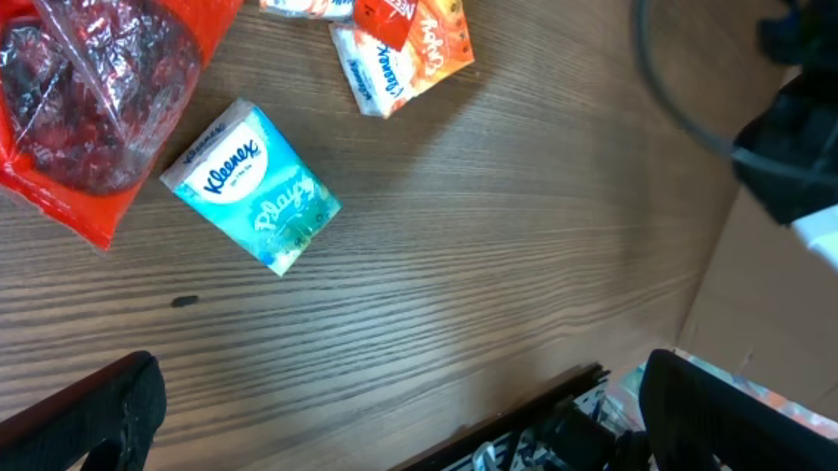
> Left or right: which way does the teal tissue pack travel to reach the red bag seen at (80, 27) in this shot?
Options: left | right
left
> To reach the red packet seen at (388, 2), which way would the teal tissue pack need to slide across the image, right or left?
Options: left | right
right
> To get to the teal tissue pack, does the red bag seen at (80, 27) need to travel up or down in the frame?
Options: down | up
down
